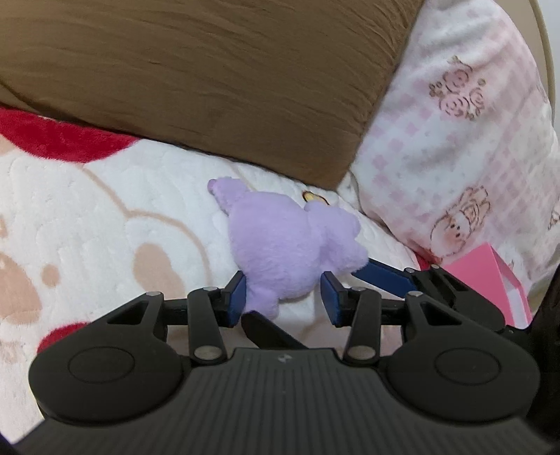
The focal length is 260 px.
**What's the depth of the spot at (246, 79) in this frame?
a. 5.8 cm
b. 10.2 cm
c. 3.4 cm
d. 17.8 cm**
d.

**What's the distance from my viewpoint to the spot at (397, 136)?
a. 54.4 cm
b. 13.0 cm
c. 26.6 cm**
c.

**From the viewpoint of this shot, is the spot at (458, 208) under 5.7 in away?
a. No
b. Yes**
a.

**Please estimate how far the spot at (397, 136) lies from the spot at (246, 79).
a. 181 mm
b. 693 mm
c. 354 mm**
a.

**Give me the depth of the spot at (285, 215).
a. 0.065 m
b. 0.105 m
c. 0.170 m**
c.

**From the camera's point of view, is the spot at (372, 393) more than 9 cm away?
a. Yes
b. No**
b.

